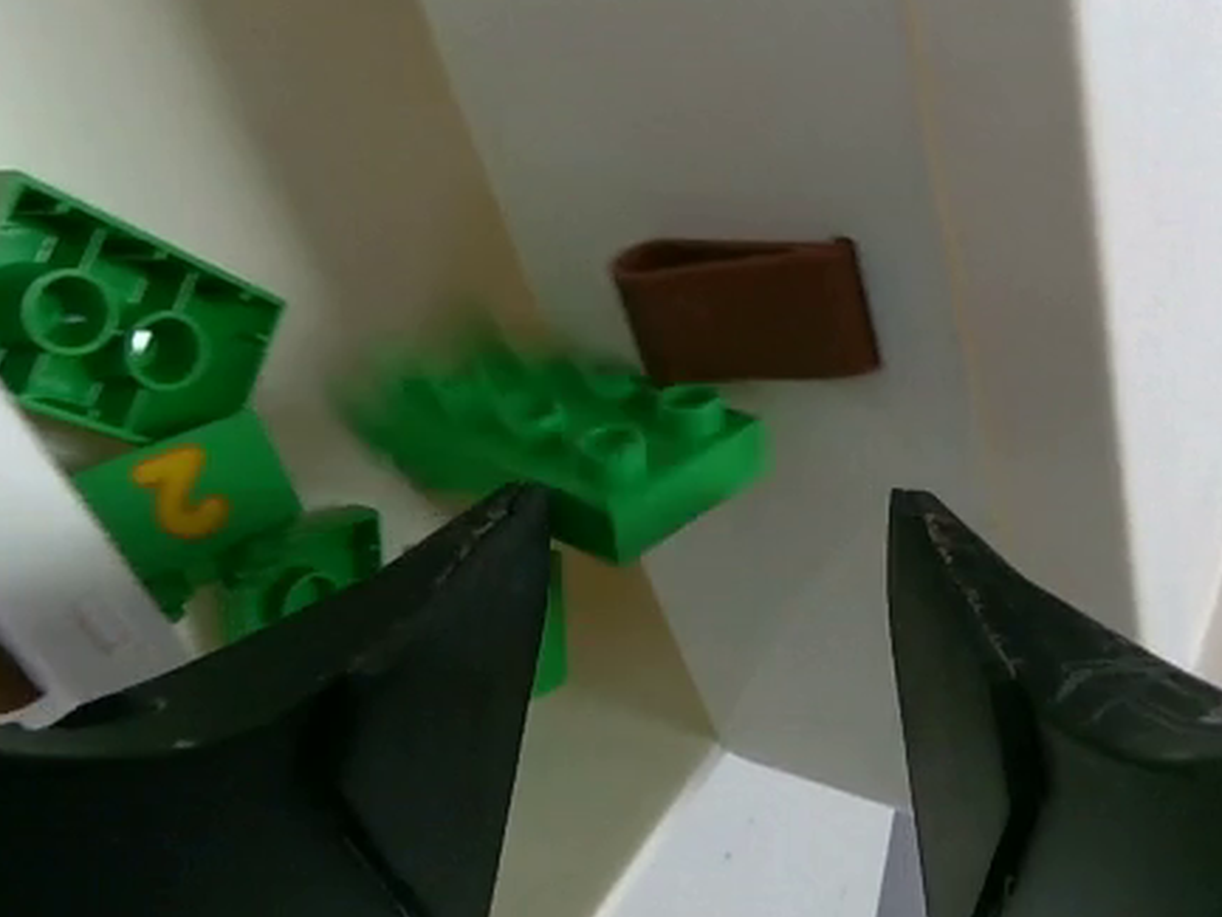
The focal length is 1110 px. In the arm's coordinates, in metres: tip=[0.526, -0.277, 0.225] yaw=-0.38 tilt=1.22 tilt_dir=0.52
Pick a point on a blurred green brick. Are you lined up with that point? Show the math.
Blurred green brick: at (565, 438)
Where the gripper would land if it went straight down: (667, 505)
Gap right in the picture ≈ 0.000 m
Gap up in the picture ≈ 0.008 m
Picture right, in the arm's axes = (cos(yaw), sin(yaw)) = (cos(-0.38), sin(-0.38)) = (0.929, -0.371)
Picture up, in the arm's axes = (-sin(yaw), cos(yaw)) = (0.371, 0.929)
Move = gap right · picture right + gap up · picture up = 0.000 · (0.929, -0.371) + 0.008 · (0.371, 0.929) = (0.003, 0.007) m
New position = tip + move = (0.526, -0.277) + (0.003, 0.007) = (0.529, -0.270) m
Distance to move = √(0.003² + 0.007²) = 0.008 m
Lined up (within 0.02 m)? 0.008 < 0.02, so yes
